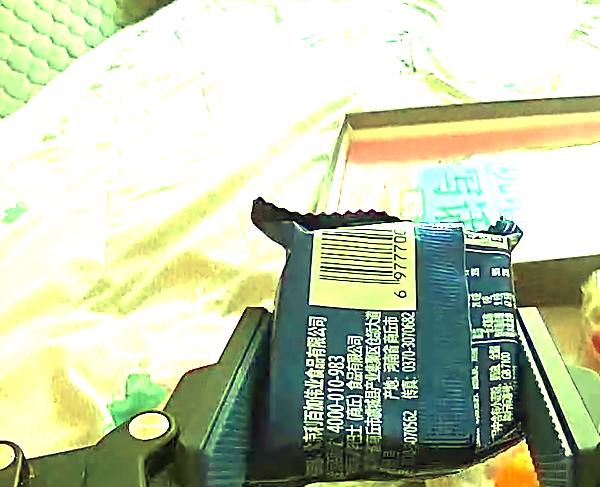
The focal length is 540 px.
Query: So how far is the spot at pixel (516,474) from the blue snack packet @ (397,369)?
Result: approximately 0.140 m
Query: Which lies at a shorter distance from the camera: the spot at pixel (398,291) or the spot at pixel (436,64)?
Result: the spot at pixel (398,291)
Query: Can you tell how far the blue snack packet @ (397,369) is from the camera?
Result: approximately 0.101 m
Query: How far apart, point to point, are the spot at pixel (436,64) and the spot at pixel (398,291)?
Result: approximately 0.550 m
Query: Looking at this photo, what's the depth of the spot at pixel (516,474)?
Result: approximately 0.198 m
